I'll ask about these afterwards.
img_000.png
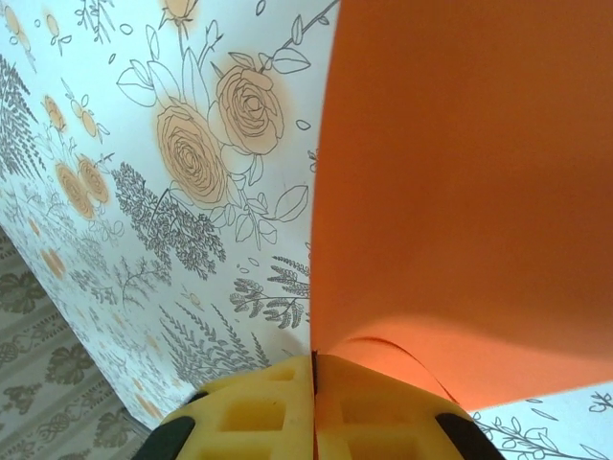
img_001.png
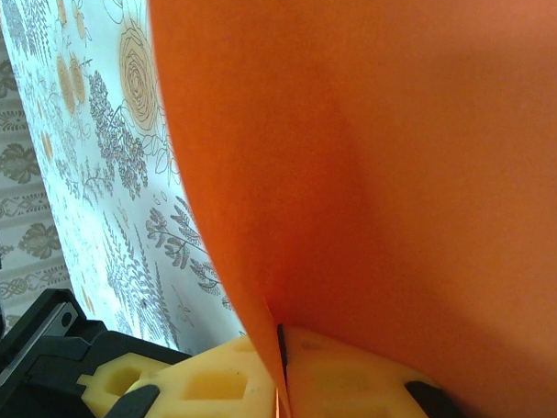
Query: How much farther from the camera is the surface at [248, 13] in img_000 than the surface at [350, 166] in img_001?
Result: 0.023 m
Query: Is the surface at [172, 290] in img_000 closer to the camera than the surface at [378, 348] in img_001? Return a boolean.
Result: false
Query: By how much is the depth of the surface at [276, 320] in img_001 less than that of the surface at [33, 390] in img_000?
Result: 0.477 m
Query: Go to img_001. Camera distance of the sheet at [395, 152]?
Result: 0.064 m
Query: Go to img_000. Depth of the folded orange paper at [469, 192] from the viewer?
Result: 0.081 m
